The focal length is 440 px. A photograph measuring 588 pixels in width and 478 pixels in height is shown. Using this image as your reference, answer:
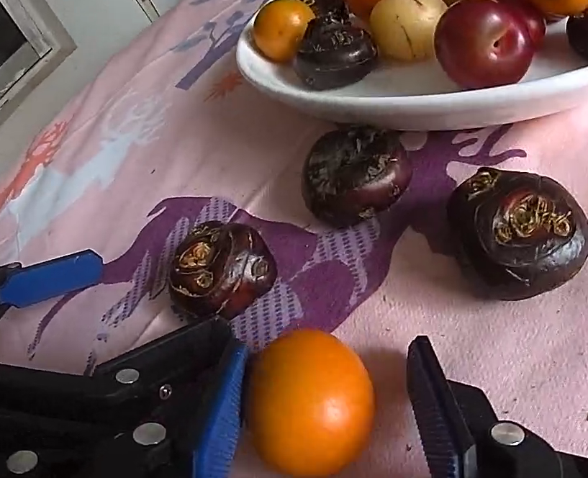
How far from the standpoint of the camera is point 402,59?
8.03 inches

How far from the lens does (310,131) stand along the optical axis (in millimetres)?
216

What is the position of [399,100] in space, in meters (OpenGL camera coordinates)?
(0.035, 0.046, -0.139)

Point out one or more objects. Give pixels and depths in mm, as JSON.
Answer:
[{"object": "loose orange", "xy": [311, 402], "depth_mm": 98}, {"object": "white bowl", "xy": [471, 107], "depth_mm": 129}]

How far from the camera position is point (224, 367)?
106 millimetres

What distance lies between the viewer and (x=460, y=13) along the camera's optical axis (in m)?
0.149

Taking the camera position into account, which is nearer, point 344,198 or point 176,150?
point 344,198

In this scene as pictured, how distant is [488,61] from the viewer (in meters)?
0.147

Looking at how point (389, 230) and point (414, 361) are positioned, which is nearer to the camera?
point (414, 361)

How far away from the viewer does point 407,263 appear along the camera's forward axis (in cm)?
14.8

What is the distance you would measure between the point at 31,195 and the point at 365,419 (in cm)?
34.3

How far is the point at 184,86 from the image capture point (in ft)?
1.096

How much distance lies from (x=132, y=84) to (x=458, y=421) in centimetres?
40.0

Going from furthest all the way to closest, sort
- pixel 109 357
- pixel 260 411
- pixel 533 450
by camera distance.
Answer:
pixel 109 357, pixel 260 411, pixel 533 450

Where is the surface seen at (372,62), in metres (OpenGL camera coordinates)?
(0.038, 0.088, -0.205)

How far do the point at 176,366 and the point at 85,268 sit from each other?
4.45 inches

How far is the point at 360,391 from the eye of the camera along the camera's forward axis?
10.2cm

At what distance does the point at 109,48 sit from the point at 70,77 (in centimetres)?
17.3
